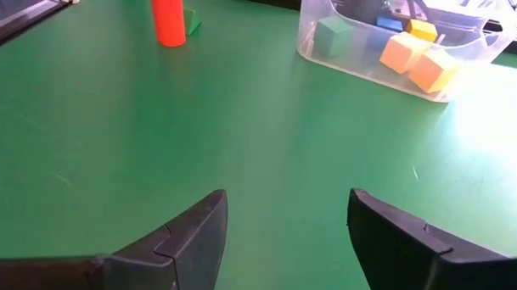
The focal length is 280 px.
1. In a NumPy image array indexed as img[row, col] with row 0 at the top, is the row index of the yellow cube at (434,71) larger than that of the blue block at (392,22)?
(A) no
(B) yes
B
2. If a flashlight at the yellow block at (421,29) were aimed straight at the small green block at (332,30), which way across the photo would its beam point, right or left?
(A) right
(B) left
B
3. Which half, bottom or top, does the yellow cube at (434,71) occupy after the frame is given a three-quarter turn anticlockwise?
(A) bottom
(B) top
A
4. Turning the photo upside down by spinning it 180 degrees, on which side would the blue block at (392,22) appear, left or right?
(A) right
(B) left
B
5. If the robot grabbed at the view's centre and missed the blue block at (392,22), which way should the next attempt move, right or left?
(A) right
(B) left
A
